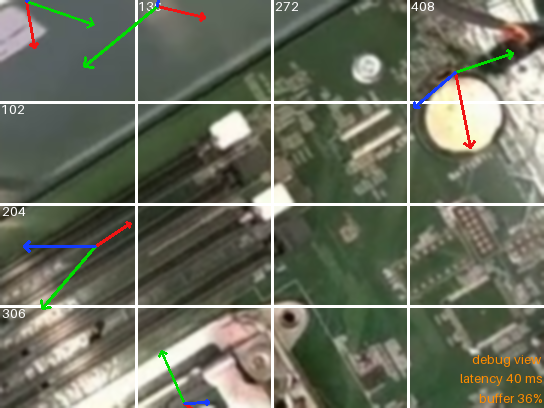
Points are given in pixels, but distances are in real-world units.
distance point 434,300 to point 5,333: 11.7 centimeters.
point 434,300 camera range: 22.4 centimeters.
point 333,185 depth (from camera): 22.5 centimeters.
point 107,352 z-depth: 22.2 centimeters.
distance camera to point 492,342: 22.4 centimeters.
